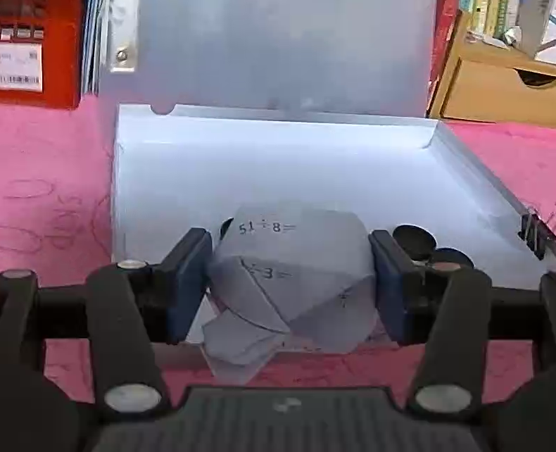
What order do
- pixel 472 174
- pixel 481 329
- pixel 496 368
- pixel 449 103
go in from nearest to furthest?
pixel 481 329, pixel 496 368, pixel 472 174, pixel 449 103

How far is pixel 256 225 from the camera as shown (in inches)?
5.89

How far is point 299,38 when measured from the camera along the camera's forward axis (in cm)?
45.3

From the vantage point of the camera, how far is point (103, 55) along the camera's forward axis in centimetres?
38.7

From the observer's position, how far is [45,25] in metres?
0.391

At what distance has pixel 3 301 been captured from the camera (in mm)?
89

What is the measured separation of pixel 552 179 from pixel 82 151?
46.1 cm

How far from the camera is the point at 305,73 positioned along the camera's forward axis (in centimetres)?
46.9

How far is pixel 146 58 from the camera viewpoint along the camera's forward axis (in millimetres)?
403

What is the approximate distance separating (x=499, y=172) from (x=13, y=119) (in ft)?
1.510

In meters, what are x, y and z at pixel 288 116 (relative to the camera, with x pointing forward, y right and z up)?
(0.446, 0.009, 0.094)

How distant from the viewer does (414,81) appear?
1.631 ft

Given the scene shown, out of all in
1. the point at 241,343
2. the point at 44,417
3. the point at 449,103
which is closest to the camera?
the point at 44,417

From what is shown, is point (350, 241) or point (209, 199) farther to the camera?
point (209, 199)

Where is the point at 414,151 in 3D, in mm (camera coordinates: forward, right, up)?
(480, 128, 68)

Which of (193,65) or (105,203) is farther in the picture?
(193,65)

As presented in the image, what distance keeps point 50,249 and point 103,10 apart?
198 millimetres

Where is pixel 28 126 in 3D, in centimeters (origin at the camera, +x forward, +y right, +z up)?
(40.3, -21.0, 7.6)

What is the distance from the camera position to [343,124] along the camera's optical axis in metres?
0.458

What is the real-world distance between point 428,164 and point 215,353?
1.218ft

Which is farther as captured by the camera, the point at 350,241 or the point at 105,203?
the point at 105,203

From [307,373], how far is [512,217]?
0.220 meters
